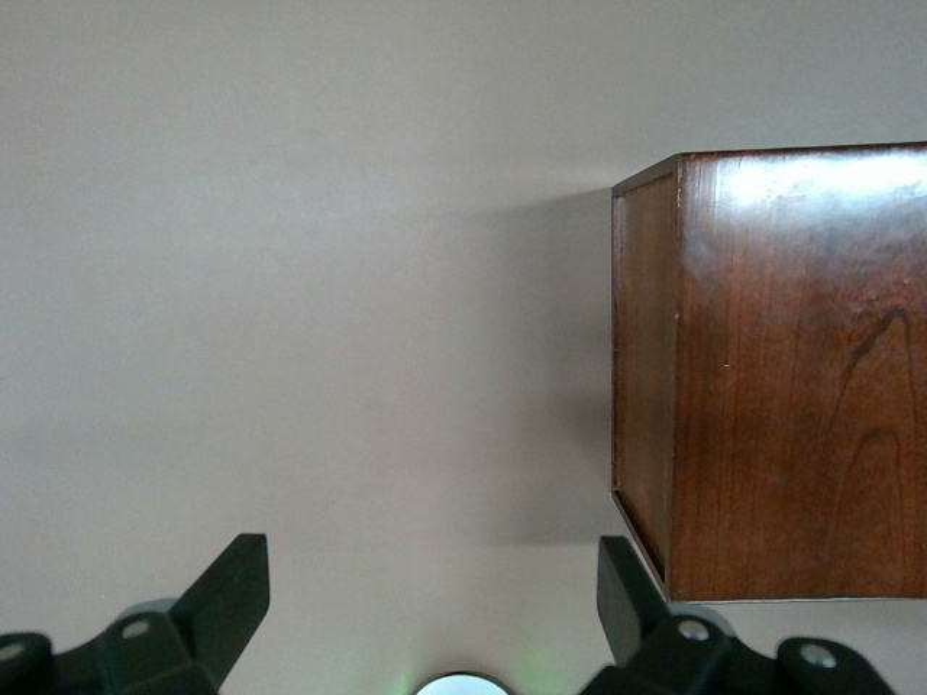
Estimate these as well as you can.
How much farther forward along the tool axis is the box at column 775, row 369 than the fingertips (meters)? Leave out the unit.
0.246
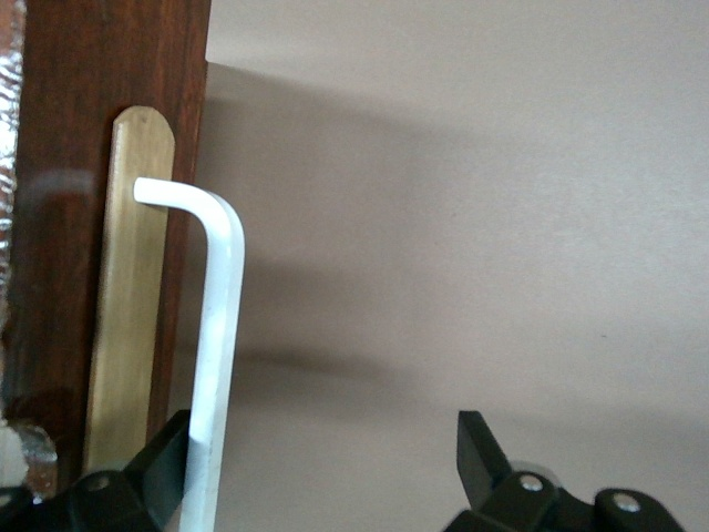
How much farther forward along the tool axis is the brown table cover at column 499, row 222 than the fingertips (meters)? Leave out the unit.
0.100
